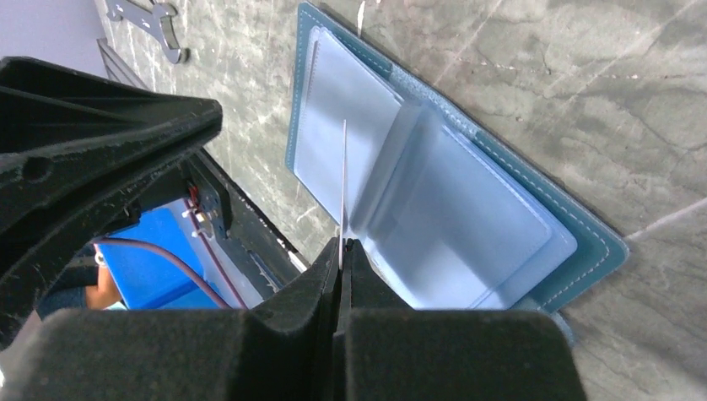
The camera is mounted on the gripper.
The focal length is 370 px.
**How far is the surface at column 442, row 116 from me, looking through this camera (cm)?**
The surface at column 442, row 116 sits 13.2cm from the camera.

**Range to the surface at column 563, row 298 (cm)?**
The camera sees the surface at column 563, row 298 at a depth of 12.1cm.

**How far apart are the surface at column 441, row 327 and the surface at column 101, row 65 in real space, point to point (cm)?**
Going straight from the surface at column 441, row 327 to the surface at column 101, row 65 covers 71.7cm.

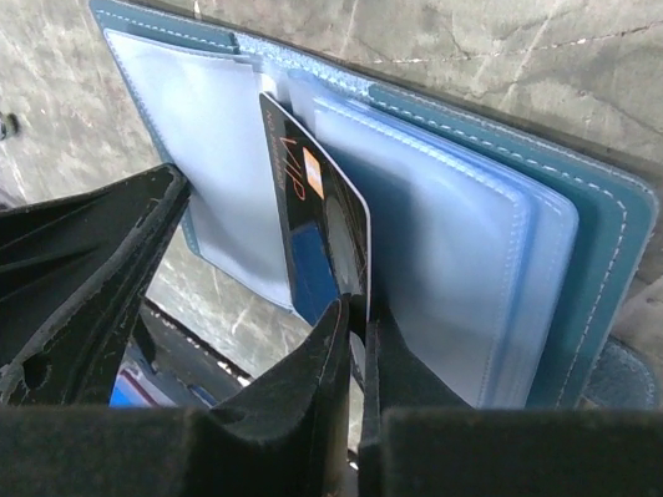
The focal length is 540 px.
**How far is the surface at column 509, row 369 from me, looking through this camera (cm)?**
The surface at column 509, row 369 sits 12.1cm from the camera.

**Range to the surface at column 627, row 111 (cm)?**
The camera sees the surface at column 627, row 111 at a depth of 8.0cm.

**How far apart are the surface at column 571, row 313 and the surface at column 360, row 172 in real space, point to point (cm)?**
Going straight from the surface at column 571, row 313 to the surface at column 360, row 172 covers 5.5cm.

